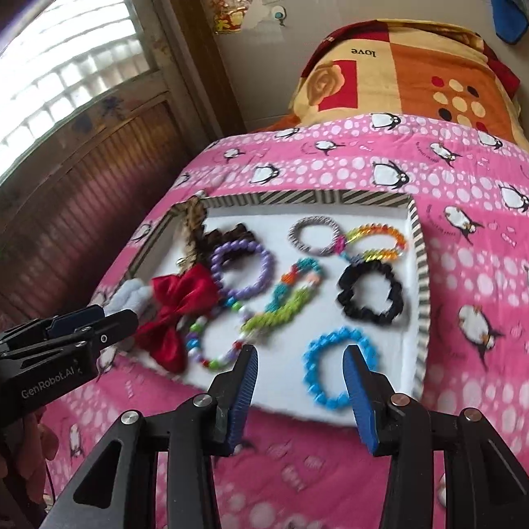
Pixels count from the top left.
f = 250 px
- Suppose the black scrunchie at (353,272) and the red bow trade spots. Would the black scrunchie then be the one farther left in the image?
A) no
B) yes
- B)
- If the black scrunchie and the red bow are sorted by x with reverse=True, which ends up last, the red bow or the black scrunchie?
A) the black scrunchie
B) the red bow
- B)
